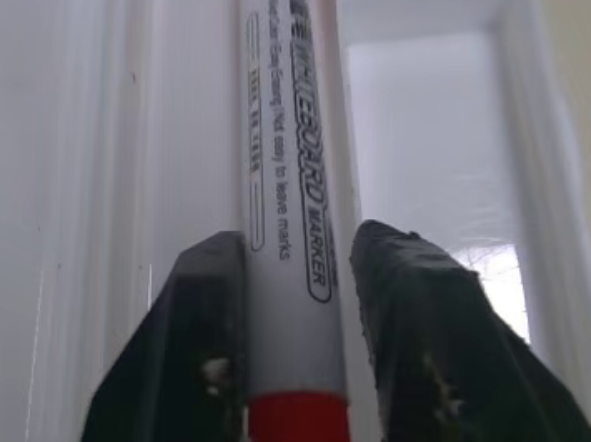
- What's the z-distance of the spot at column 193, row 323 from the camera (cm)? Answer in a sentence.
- The spot at column 193, row 323 is at a depth of 7.5 cm.
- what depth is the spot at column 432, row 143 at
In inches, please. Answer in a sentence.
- The camera is separated from the spot at column 432, row 143 by 5.6 in.
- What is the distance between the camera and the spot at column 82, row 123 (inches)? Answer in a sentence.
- The spot at column 82, row 123 has a depth from the camera of 5.9 in.
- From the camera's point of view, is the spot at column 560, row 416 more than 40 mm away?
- yes
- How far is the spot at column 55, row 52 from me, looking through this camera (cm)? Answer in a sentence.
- In this image, the depth of the spot at column 55, row 52 is roughly 15.7 cm.
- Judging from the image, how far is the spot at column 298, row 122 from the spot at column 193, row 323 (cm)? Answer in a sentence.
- The distance of the spot at column 298, row 122 from the spot at column 193, row 323 is about 5.2 cm.
